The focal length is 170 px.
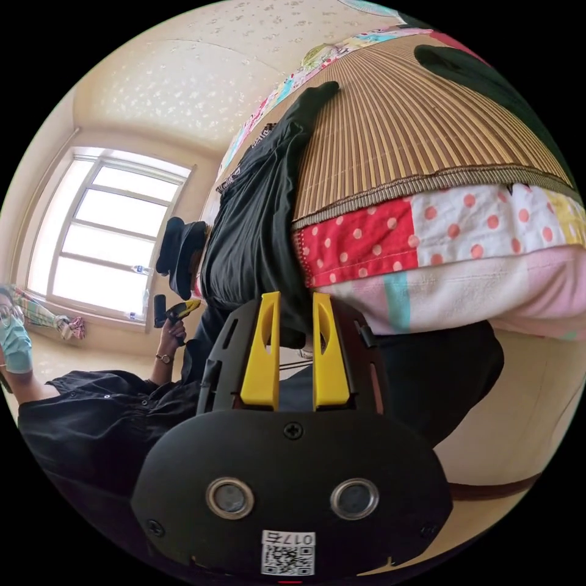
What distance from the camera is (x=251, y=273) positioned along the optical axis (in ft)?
0.965

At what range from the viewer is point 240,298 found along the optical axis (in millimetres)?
365

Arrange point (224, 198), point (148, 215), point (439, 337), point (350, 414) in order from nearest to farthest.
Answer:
point (350, 414) < point (439, 337) < point (224, 198) < point (148, 215)

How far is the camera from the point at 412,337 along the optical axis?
15.9cm

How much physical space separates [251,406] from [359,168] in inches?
8.94

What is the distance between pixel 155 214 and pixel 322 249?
8.580 ft

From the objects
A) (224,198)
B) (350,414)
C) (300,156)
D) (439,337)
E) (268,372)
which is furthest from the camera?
(224,198)

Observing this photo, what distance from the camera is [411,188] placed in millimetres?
102

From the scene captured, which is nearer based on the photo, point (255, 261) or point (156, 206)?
point (255, 261)

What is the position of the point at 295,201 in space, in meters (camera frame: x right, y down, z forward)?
(0.005, -0.143, 0.221)

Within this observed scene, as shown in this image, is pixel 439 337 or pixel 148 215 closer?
pixel 439 337

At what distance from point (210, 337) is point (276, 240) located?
0.520m

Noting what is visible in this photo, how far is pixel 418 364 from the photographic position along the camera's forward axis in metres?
0.141

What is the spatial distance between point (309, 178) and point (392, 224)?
15.0cm

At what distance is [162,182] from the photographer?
5.382 ft

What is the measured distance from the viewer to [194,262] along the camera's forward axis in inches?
29.98

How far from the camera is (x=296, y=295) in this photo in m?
0.225

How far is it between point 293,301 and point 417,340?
0.530 feet

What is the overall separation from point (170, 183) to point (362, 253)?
9.529 ft

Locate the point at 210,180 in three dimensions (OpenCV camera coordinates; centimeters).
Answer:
(-112.4, -163.9, 183.5)

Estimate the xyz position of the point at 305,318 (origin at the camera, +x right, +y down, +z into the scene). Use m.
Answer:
(0.018, 0.024, 0.230)

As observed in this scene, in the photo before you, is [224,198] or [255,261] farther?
[224,198]

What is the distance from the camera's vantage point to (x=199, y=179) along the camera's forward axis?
1.764m
